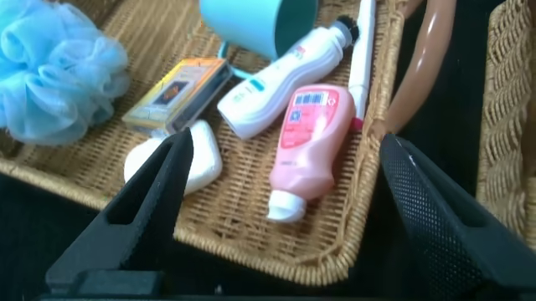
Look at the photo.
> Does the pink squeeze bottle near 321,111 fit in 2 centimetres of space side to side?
no
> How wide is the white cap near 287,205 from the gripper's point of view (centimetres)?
about 2.6 centimetres
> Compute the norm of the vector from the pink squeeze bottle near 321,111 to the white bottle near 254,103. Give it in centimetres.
about 5.7 centimetres
